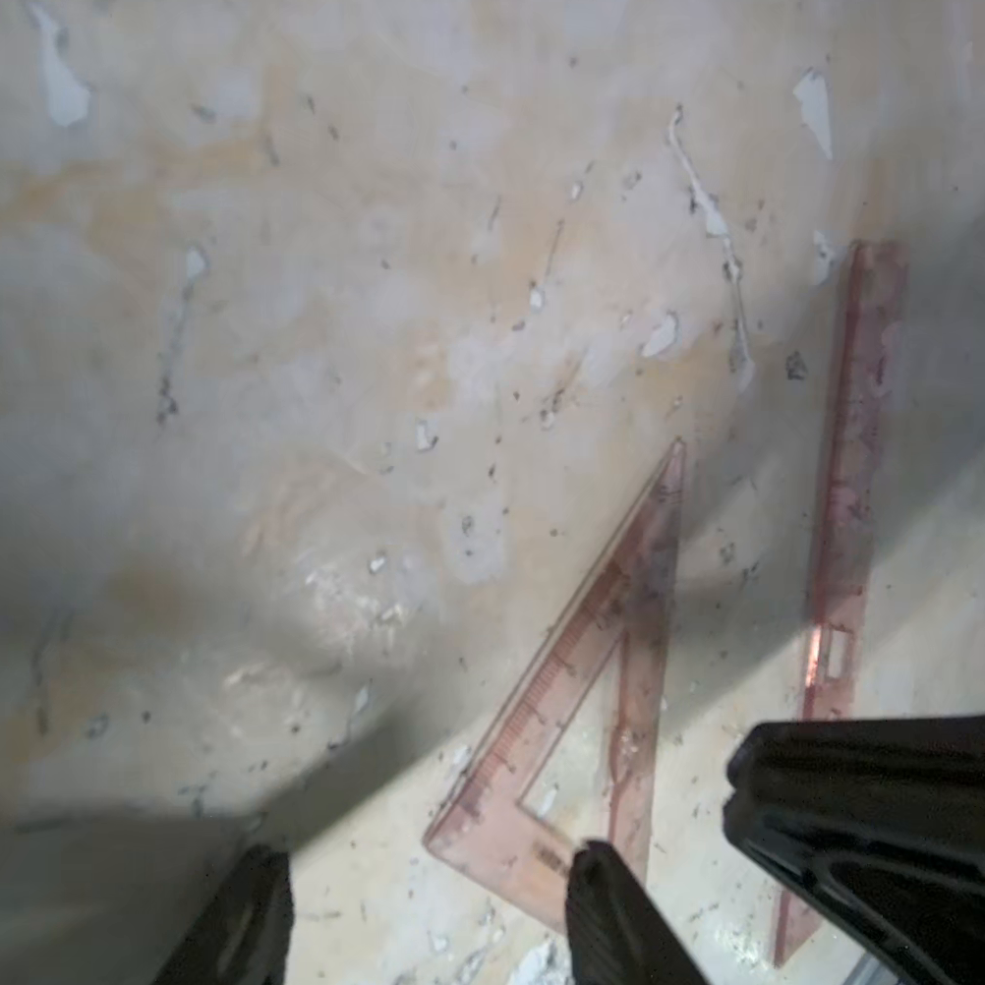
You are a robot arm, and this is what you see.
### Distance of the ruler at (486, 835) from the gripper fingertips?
My estimate: 3.0 cm.

